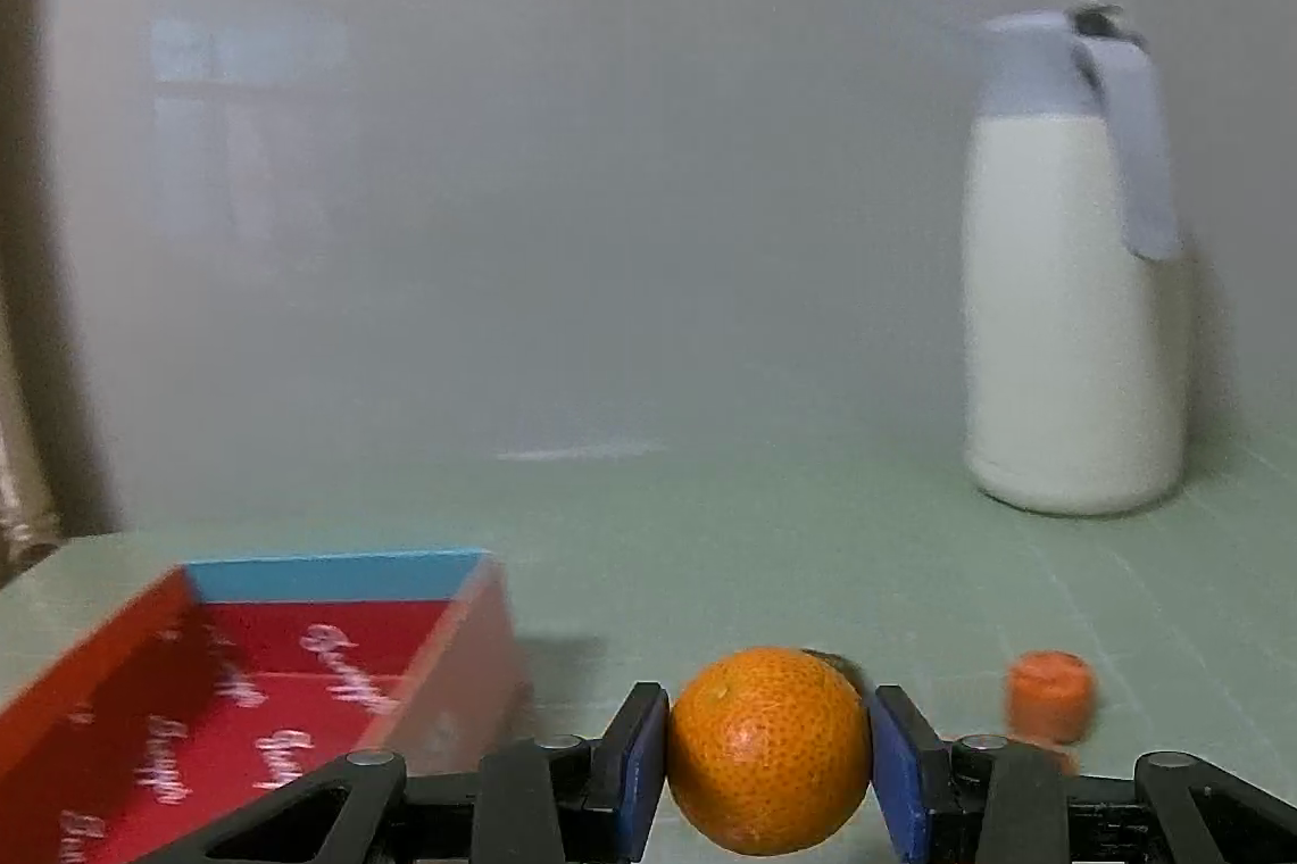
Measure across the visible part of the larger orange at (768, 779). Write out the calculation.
Physical size ≈ 3.4 cm
Edge pixels: (768, 648), (768, 854)
Size in the image = 854 - 648 = 206 px
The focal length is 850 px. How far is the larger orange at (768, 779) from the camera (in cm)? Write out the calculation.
Distance = focal length × physical size / size in the image = 850 × 3.4 / 206 = 14.0 cm
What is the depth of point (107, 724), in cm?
25.8
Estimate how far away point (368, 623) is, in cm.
33.0
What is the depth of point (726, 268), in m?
0.53
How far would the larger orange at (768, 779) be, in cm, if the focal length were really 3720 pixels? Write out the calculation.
Distance = focal length × physical size / size in the image = 3720 × 3.4 / 206 = 61.4 cm
